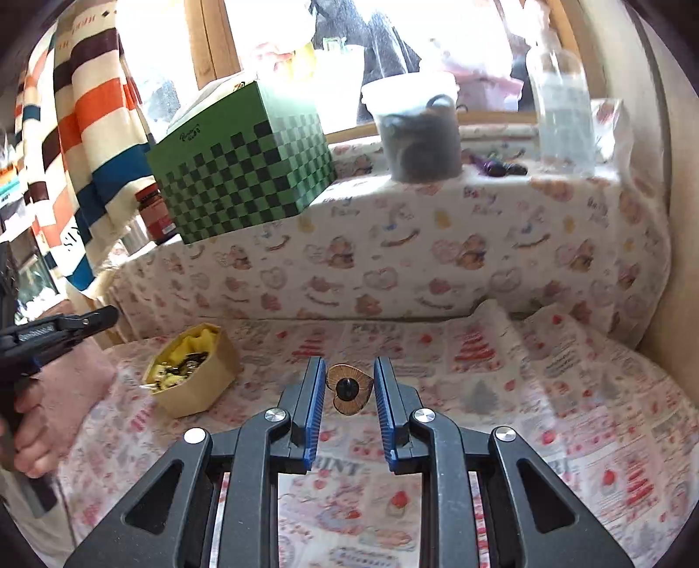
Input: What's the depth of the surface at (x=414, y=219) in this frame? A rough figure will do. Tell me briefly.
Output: Roughly 23 cm.
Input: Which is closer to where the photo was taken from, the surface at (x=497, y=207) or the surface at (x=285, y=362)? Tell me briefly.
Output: Going with the surface at (x=497, y=207).
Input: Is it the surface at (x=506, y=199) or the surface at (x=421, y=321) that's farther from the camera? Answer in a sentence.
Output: It would be the surface at (x=421, y=321).
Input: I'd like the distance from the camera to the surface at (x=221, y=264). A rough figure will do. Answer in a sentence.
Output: It's roughly 33 cm from the lens.
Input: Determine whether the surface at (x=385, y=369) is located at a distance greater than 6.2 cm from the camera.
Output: yes
